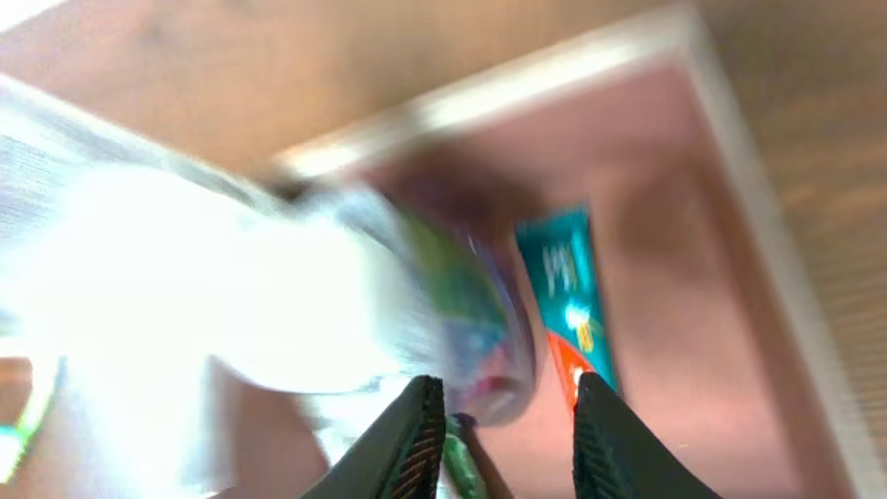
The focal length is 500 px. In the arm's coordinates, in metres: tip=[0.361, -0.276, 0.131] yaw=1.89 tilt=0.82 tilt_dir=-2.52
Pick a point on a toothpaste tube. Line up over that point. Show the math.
Toothpaste tube: pixel (555, 238)
Spot straight below the gripper: (584, 392)
Error right in the image ~ -0.009 m
Error up in the image ~ 0.067 m
Image right, in the arm's axes = (cos(yaw), sin(yaw)) = (cos(1.89), sin(1.89)) = (-0.314, 0.949)
Image up, in the arm's axes = (-sin(yaw), cos(yaw)) = (-0.949, -0.314)
Move = error right * image right + error up * image up = -0.009 * (-0.314, 0.949) + 0.067 * (-0.949, -0.314) = (-0.061, -0.030) m
New position = tip + move = (0.361, -0.276) + (-0.061, -0.030) = (0.300, -0.306) m
Length of the move = sqrt((-0.061)**2 + (-0.030)**2) = 0.068 m
Lined up already (within 0.02 m)? 0.068 >= 0.02, so no
